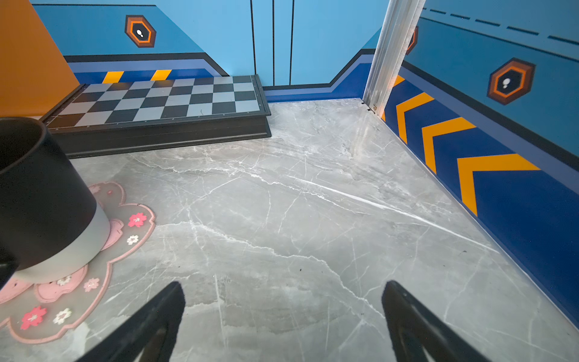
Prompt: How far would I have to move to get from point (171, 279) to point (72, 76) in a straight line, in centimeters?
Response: 42 centimeters

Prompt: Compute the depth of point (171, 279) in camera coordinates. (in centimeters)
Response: 18 centimeters

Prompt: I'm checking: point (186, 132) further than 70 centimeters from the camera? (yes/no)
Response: no

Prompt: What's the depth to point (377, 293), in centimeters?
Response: 18 centimeters

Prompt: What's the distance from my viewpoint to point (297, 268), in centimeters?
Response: 19 centimeters

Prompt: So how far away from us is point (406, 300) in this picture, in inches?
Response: 3 inches

